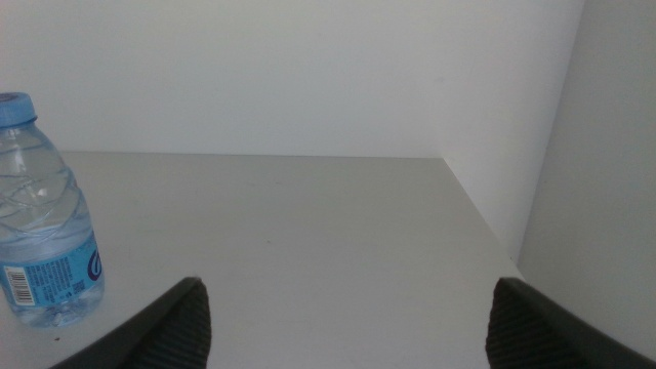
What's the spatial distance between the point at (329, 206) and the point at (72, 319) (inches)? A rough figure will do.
11 inches
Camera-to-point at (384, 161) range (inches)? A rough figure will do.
26 inches
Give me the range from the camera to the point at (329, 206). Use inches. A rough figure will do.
21 inches
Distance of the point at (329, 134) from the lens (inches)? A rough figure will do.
25 inches
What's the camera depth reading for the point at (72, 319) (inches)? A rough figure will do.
13 inches
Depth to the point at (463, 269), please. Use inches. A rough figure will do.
17 inches
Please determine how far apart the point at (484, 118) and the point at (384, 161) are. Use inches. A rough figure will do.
6 inches
